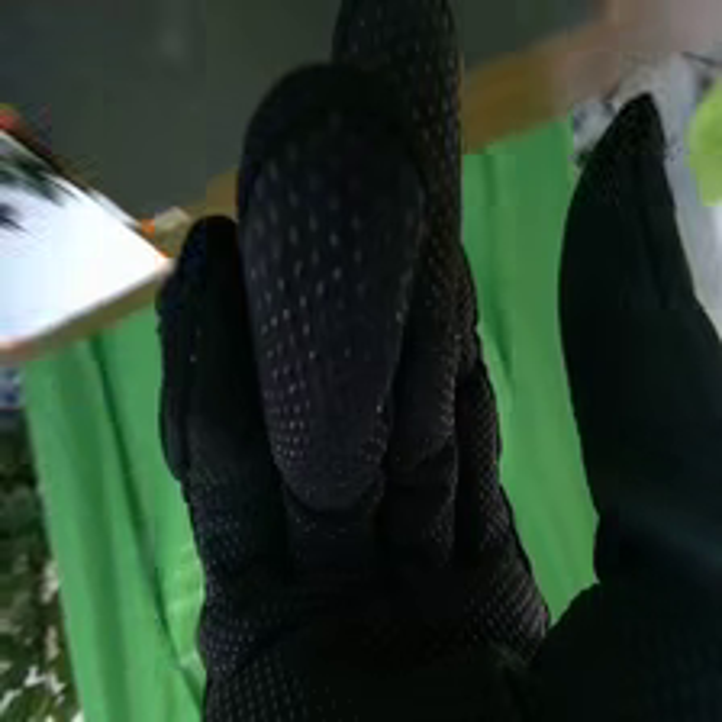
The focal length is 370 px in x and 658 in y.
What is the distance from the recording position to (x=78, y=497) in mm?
1197

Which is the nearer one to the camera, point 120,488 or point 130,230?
point 130,230

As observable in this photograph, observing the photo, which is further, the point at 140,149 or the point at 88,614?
the point at 88,614

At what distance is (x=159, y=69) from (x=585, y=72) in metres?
0.403

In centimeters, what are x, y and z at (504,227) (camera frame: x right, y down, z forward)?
(46.2, -24.5, 120.3)

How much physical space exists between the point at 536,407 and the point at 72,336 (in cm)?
119.4

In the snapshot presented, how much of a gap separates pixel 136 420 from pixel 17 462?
1.742 metres

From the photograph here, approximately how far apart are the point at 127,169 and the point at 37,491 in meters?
2.900

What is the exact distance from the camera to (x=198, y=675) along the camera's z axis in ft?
4.091

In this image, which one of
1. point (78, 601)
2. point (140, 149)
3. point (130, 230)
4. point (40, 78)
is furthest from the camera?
point (78, 601)

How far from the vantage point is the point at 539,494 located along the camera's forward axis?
3.885 ft

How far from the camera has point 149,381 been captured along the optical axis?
1276mm

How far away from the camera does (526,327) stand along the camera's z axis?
1.202 m

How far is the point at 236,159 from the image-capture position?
0.278 metres

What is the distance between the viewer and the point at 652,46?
39.7cm

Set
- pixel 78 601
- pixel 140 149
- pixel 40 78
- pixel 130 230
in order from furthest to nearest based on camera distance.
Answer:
pixel 78 601, pixel 130 230, pixel 140 149, pixel 40 78

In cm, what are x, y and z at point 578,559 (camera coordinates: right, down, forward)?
(69.8, 36.9, 118.2)

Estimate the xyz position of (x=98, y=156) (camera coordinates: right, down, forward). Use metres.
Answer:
(-0.163, -0.070, 0.221)

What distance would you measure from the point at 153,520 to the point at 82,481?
231 millimetres

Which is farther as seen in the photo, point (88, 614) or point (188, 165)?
point (88, 614)

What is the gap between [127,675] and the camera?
1221 millimetres

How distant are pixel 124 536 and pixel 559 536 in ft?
4.775

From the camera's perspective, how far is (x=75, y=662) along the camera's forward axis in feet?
3.879
